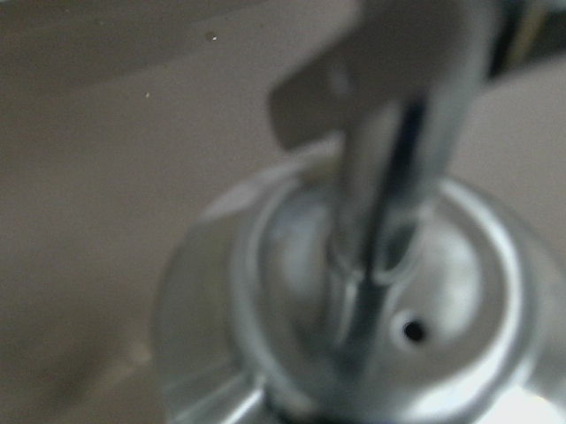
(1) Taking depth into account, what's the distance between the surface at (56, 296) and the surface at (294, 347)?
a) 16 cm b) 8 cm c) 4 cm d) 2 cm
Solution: a)
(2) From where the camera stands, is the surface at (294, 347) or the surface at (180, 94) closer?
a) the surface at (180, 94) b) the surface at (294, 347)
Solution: b)
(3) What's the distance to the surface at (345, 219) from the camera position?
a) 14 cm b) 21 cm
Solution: a)
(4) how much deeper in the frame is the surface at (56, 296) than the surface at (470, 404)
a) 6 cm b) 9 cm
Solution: b)
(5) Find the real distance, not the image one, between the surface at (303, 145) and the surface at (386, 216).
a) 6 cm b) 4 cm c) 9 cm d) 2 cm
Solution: a)
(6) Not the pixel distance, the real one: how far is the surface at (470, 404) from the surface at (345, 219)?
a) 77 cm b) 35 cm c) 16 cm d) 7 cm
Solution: d)
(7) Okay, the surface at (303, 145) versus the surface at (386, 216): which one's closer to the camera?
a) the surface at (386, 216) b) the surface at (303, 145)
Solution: a)
